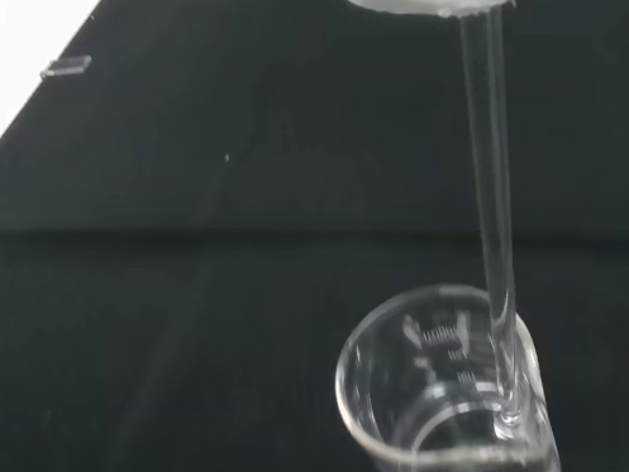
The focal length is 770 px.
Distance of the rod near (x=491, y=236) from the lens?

The distance from the camera to the rod near (x=491, y=236) is 40.6 centimeters.

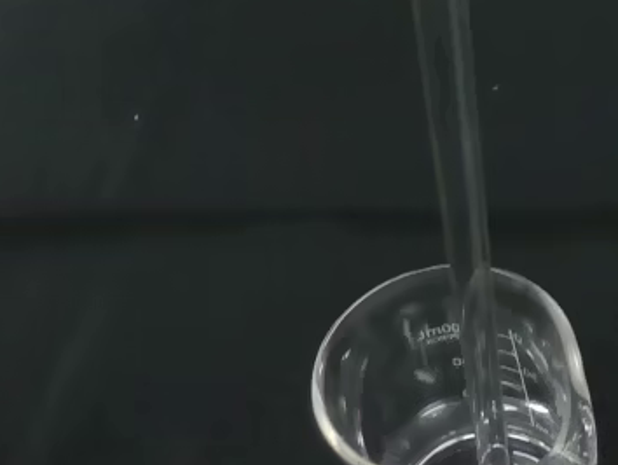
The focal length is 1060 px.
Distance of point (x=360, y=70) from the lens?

The distance from the camera to point (x=360, y=70) is 51.3 centimeters.

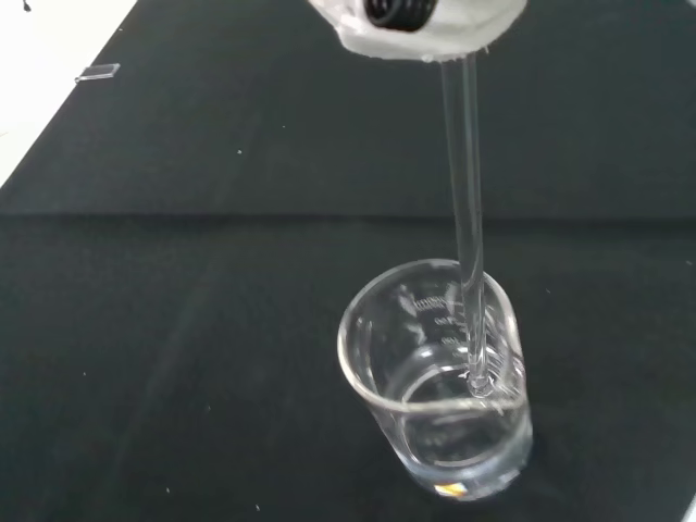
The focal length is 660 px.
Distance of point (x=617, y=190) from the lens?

The distance from the camera to point (x=617, y=190) is 39.1 centimeters.

